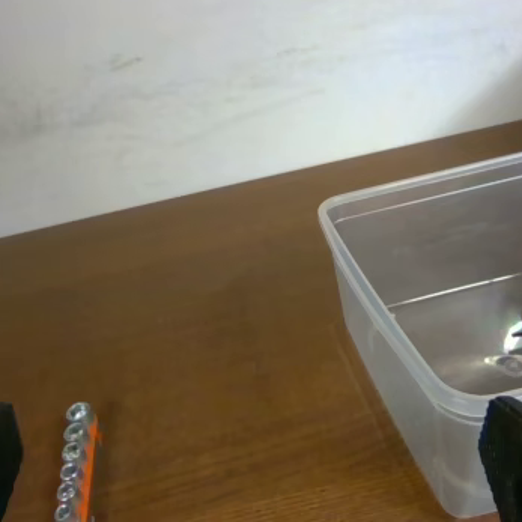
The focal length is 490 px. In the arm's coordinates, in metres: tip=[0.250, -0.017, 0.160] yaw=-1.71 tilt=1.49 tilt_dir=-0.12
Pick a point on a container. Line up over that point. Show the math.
Container: at (444, 238)
Going straight down, the gripper lands: below the image
Offset right in the image: about 0.118 m
Offset up in the image: about 0.244 m
Image right, in the arm's axes = (cos(yaw), sin(yaw)) = (cos(-1.71), sin(-1.71)) = (-0.139, -0.990)
Image up, in the arm's axes = (-sin(yaw), cos(yaw)) = (0.990, -0.139)
Move = offset right * image right + offset up * image up = 0.118 * (-0.139, -0.990) + 0.244 * (0.990, -0.139) = (0.225, -0.151) m
Goal = tip + move = (0.250, -0.017) + (0.225, -0.151) = (0.475, -0.168) m
Distance to move = sqrt(0.225^2 + (-0.151)^2) = 0.271 m
Lined up before moving (within 0.02 m)? 0.271 >= 0.02, so no
